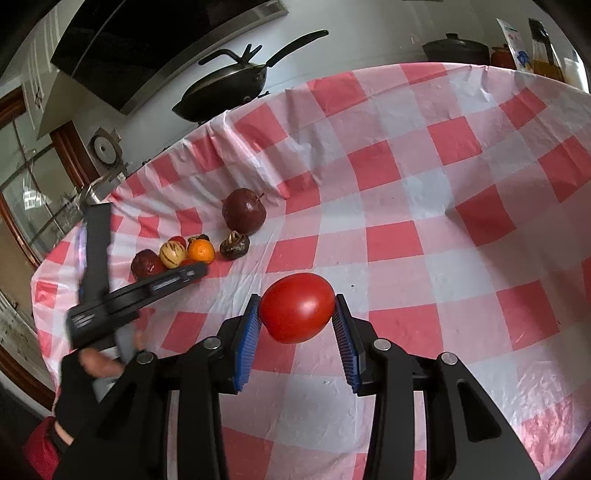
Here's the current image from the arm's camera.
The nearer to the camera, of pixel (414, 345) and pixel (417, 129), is pixel (414, 345).
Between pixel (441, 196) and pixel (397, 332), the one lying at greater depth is pixel (441, 196).
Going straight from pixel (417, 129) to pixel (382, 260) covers 17 cm.
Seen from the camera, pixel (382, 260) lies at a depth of 21 cm.
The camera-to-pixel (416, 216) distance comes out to 23 cm.
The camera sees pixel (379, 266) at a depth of 20 cm.
